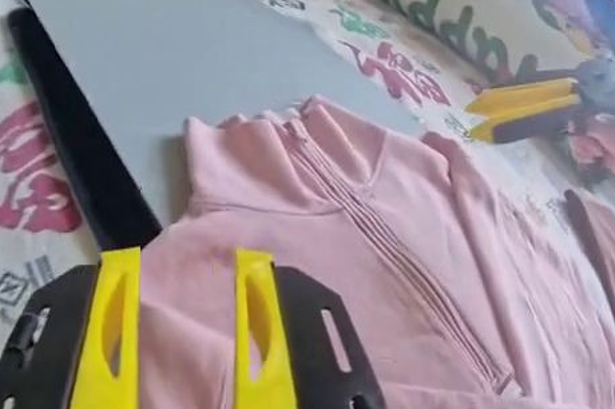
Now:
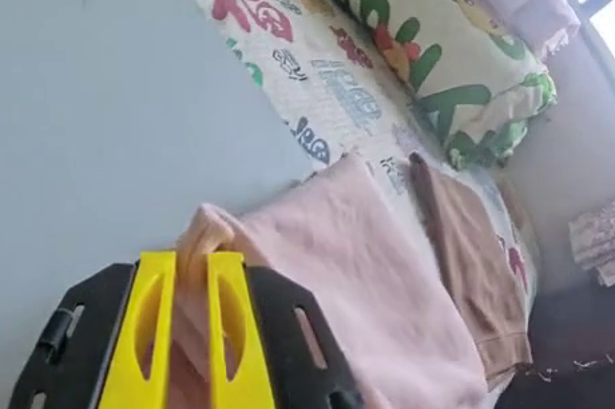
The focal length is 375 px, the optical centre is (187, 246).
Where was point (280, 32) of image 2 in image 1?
[438, 98]
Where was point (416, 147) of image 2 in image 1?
[565, 182]
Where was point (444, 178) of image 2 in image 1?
[591, 205]
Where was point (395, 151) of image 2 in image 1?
[552, 191]
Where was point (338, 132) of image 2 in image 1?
[515, 186]
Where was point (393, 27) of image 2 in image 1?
[513, 66]
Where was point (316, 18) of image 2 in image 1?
[449, 72]
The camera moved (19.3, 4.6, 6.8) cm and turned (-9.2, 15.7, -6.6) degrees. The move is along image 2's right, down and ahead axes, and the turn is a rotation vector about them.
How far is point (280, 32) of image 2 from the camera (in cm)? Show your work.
Same point in image 1: (438, 98)
Lens distortion: too large to triangulate
Estimated depth: about 63.5 cm
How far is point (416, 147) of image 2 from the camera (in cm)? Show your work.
Same point in image 1: (565, 182)
Lens distortion: too large to triangulate
Estimated depth: about 73.0 cm
